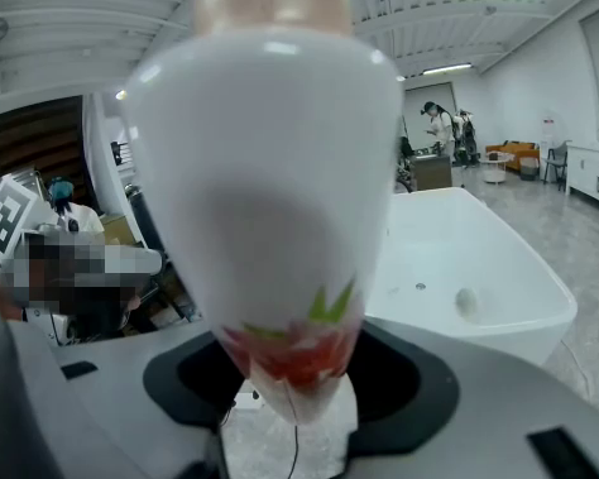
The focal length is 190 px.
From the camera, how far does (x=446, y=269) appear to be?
1173 millimetres

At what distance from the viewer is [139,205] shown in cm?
196.9

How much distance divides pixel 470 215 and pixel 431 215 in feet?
1.186

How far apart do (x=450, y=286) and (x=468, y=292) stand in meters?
0.145

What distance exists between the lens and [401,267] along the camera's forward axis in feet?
4.562

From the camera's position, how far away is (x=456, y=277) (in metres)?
1.059

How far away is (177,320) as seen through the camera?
1658 mm

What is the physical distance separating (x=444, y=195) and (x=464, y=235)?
0.389 meters

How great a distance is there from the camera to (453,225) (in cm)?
139.6

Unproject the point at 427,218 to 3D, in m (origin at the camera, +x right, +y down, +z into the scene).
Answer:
(1.124, -0.171, 1.479)

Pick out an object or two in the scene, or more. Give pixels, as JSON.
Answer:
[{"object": "bottle", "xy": [271, 149]}]

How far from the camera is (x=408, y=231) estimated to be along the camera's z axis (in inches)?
62.08

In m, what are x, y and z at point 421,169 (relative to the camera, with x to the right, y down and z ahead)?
(1.671, -0.920, 2.230)

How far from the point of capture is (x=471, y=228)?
3.626 feet

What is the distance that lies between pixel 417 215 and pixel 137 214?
3.184 meters
